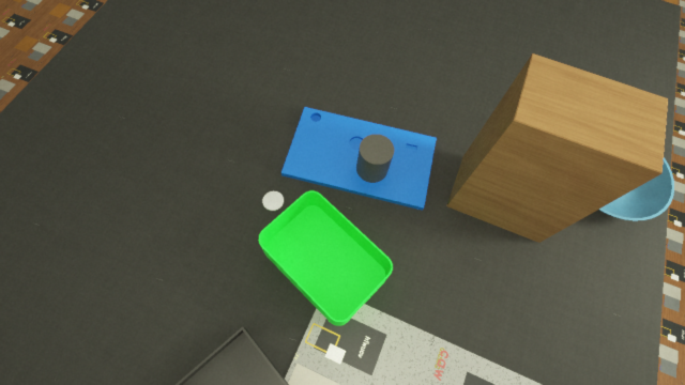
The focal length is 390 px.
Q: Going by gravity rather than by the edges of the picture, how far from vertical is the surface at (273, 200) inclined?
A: 90°.
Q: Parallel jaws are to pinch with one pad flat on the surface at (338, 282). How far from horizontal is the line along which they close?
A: 90°.
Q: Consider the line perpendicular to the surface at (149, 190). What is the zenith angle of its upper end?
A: 0°.
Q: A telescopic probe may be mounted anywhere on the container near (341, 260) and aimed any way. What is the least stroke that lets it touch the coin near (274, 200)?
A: 0.8 inches.
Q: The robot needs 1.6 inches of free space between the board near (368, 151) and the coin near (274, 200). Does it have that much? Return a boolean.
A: False
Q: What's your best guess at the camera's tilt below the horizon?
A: 66°.
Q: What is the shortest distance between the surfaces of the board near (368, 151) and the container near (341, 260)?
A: 1.1 inches.
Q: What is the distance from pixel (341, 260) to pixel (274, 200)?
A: 4.4 inches.
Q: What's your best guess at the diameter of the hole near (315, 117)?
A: 0.6 inches.
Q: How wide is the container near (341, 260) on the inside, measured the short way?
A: 3.3 inches.
